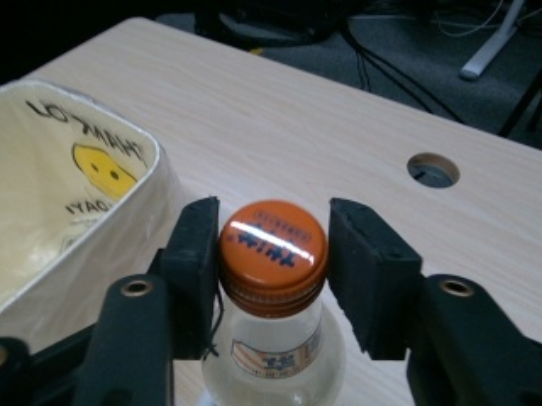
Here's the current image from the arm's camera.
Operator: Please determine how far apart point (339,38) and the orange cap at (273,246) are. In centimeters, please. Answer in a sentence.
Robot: It comes to 186.9 centimetres.
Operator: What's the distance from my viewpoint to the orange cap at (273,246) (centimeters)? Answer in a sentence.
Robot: The depth is 8.9 centimetres.
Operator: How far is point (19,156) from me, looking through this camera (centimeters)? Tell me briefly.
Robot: About 27.2 centimetres.
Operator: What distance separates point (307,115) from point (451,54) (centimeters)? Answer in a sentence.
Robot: I'd say 149.1 centimetres.
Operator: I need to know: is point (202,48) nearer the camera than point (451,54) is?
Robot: Yes.
